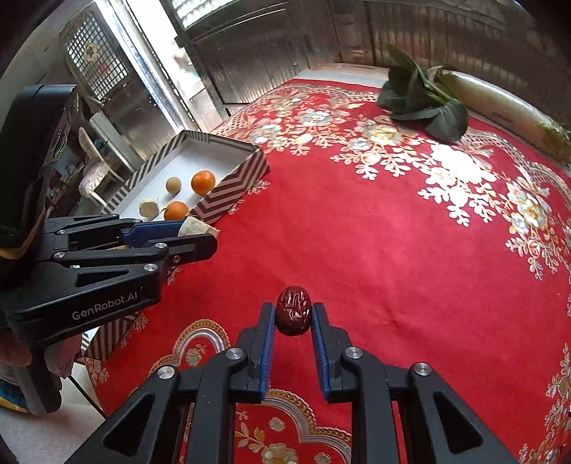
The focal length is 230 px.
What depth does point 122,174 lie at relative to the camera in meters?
2.393

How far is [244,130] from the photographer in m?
0.350

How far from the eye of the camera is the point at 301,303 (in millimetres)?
114

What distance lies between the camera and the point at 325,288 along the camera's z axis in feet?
0.563

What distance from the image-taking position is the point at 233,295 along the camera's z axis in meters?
0.190

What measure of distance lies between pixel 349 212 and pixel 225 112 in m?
1.196

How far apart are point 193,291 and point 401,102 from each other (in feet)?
1.230

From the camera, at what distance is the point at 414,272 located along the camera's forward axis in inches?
6.19

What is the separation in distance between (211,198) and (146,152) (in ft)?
7.958

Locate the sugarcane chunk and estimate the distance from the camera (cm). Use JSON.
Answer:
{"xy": [197, 226], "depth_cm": 15.5}

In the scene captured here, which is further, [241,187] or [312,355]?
[241,187]

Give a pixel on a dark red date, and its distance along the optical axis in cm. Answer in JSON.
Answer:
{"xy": [293, 310], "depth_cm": 11.1}

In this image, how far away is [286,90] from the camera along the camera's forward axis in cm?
41.6

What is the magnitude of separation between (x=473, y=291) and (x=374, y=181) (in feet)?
0.471

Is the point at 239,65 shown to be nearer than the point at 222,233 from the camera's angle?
No

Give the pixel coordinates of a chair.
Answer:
[94, 169]

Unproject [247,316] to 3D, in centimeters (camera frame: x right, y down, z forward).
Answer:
(-3.2, 7.0, 17.6)

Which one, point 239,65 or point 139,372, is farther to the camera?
point 239,65

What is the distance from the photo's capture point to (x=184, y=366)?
0.526ft

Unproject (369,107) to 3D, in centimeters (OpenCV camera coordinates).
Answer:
(13.2, -20.3, 30.3)
